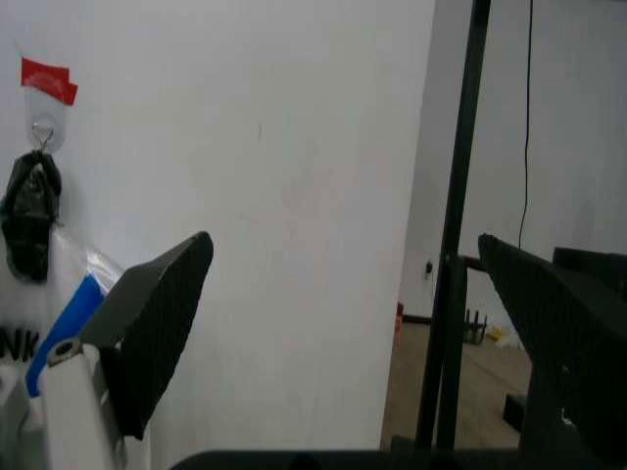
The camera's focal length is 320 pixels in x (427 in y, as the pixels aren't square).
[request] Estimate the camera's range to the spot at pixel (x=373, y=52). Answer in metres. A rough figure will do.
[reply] 0.47 m
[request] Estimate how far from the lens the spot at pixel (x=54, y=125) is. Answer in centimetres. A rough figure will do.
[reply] 39 cm
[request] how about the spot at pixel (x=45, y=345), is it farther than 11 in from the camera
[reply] Yes
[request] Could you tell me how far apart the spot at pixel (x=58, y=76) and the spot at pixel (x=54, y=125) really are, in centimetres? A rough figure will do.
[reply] 5 cm
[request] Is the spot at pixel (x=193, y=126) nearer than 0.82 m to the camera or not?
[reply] Yes
